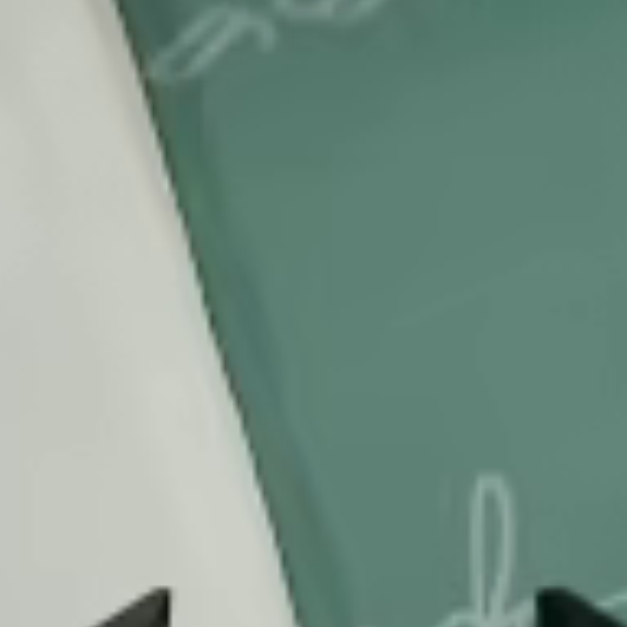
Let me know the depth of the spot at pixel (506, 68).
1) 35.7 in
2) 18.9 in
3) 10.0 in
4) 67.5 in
3)
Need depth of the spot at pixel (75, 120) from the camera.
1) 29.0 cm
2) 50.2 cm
1)
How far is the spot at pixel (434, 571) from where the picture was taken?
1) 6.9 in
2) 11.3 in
2)
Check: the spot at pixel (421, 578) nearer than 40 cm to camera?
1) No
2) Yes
2)
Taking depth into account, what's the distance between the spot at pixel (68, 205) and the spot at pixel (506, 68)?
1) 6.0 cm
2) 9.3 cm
2)
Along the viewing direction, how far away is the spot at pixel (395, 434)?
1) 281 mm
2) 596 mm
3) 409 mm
1)
